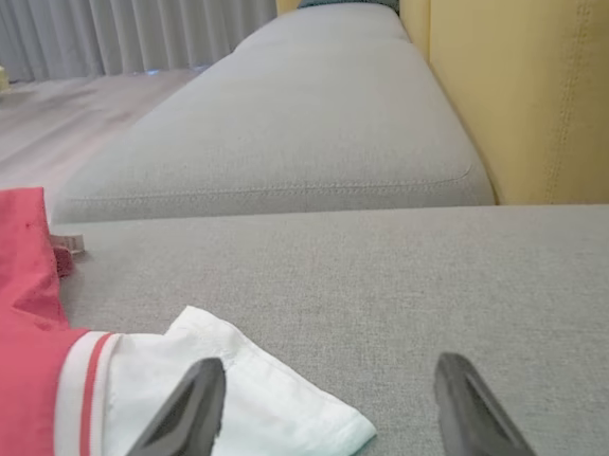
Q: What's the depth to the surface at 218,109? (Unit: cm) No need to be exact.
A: That's 84 cm.
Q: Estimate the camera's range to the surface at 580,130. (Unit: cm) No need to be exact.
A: The depth is 52 cm.
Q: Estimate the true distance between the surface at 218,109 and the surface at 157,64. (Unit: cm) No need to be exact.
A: I'd say 322 cm.
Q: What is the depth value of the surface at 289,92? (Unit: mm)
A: Close to 894 mm.
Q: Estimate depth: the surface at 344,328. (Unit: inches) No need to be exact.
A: The depth is 11 in.
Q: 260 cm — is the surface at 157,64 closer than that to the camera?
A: No
